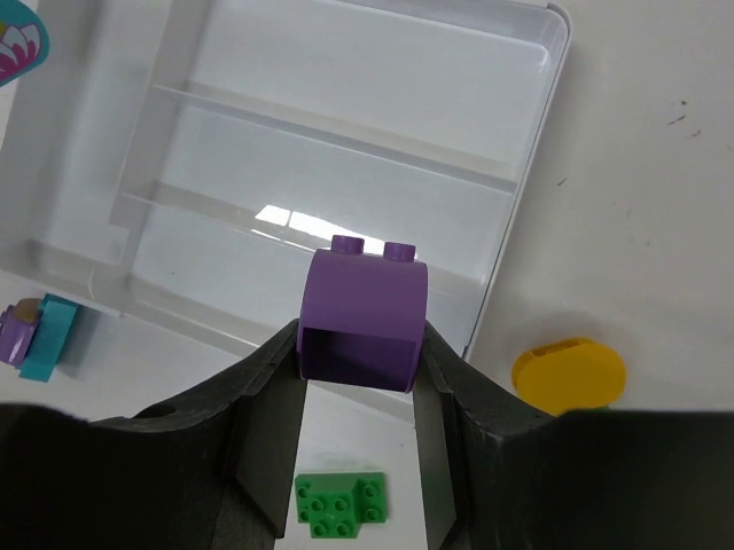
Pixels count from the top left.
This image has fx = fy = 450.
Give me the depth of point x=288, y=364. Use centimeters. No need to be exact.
11 cm
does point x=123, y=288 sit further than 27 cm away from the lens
yes
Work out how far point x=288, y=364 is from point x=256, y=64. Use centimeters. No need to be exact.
29 cm
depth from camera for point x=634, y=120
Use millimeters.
290 mm
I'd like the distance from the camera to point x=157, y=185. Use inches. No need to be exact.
14 in
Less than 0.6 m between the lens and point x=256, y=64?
yes
